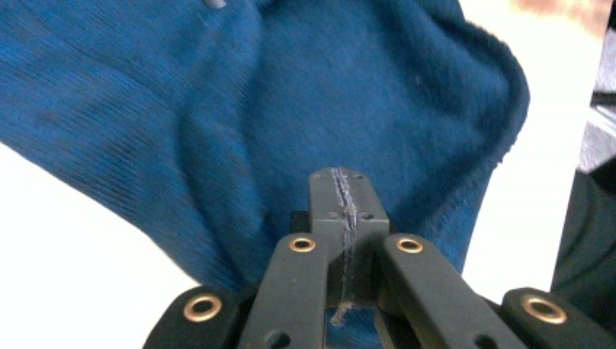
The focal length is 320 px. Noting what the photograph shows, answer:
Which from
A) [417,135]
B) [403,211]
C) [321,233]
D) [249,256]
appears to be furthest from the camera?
[417,135]

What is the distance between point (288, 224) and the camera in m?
0.125

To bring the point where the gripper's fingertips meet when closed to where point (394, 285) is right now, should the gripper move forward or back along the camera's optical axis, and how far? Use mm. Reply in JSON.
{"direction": "back", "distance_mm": 48}

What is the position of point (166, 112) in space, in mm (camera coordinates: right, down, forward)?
(-64, -28, 141)

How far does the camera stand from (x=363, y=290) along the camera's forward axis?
0.084 metres

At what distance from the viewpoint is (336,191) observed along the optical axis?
9.4 centimetres

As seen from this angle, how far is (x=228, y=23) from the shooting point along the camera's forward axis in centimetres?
16.2

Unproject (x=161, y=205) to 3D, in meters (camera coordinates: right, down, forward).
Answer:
(-0.059, 0.013, 0.127)

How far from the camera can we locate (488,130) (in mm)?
168

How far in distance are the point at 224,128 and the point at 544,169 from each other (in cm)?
17.3

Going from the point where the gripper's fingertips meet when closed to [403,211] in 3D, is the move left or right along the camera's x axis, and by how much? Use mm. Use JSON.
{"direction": "right", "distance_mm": 33}

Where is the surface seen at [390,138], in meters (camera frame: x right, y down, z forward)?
(0.042, -0.018, 0.160)

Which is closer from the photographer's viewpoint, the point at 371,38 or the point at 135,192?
the point at 135,192

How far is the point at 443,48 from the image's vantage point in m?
0.177

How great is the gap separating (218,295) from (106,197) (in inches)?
3.57

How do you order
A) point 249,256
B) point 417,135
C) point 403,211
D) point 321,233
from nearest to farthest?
point 321,233 < point 249,256 < point 403,211 < point 417,135

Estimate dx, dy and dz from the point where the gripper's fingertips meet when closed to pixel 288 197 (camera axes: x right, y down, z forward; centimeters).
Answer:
(-1.8, 0.2, 1.9)

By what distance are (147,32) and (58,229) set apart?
9.6cm

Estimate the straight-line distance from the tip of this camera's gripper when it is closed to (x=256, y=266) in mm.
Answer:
39

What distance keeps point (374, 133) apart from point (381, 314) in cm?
10.2

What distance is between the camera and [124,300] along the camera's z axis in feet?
0.375

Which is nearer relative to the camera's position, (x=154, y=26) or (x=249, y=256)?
(x=249, y=256)

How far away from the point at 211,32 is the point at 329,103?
0.069 m

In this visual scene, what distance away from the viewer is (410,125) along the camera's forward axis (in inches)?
6.49

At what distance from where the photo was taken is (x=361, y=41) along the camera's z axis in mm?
177

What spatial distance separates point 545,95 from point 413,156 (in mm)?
107
